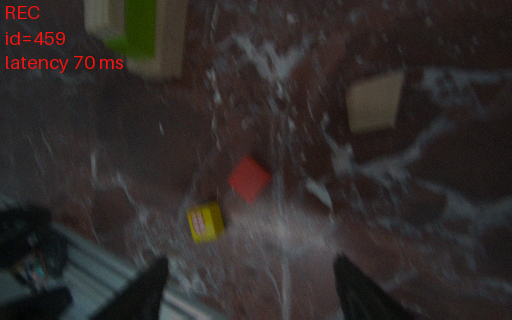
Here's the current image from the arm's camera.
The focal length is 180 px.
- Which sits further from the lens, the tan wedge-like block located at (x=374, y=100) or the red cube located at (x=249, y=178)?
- The red cube.
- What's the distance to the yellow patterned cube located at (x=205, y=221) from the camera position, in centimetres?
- 18.1 cm.
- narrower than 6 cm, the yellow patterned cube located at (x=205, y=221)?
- Yep.
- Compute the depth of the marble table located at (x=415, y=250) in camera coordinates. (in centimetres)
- 13.7 cm.
